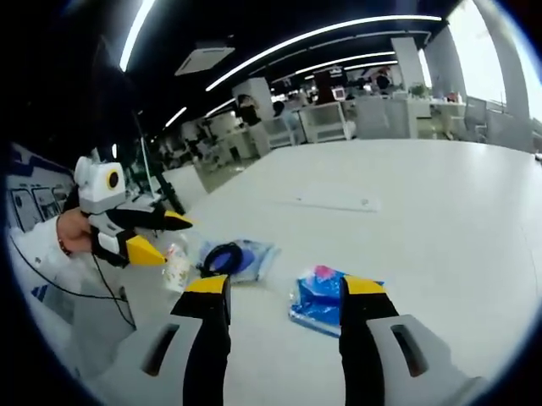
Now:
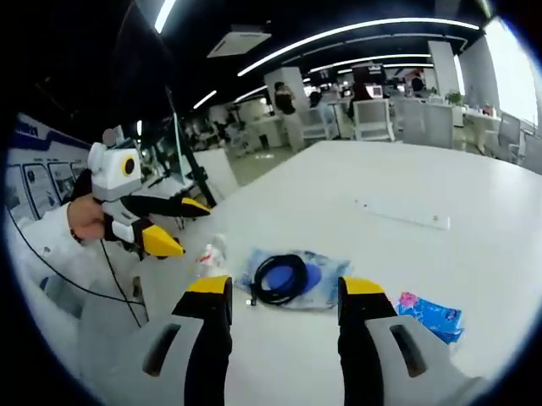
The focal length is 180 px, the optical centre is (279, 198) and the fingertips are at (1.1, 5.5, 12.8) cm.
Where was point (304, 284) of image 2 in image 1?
[239, 264]
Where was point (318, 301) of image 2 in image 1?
[248, 276]
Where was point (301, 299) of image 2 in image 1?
[236, 275]
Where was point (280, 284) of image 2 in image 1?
[221, 265]
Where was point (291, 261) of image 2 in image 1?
[231, 248]
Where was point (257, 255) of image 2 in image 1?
[207, 246]
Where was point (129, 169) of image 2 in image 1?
[114, 183]
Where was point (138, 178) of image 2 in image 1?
[122, 192]
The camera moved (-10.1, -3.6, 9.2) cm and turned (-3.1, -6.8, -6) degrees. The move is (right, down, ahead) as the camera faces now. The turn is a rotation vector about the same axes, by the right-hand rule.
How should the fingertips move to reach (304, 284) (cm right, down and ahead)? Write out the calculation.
Same point in image 1: (239, 264)
Lens distortion: too large to triangulate
Depth ≈ 28.4 cm
Right of the camera ≈ 4.3 cm
Down from the camera ≈ 15.1 cm
From the fingertips = (right, down, depth) − fingertips = (4.3, 15.1, 28.4) − (1.1, 5.5, 12.8) = (3.2, 9.6, 15.6) cm
Between the fingers? no
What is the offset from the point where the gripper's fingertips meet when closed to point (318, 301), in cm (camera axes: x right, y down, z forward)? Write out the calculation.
Same point in image 1: (248, 276)
Lens distortion: too large to triangulate
Depth ≈ 24.9 cm
Right of the camera ≈ 6.2 cm
Down from the camera ≈ 16.6 cm
From the fingertips = (right, down, depth) − fingertips = (6.2, 16.6, 24.9) − (1.1, 5.5, 12.8) = (5.1, 11.1, 12.1) cm
Between the fingers? no
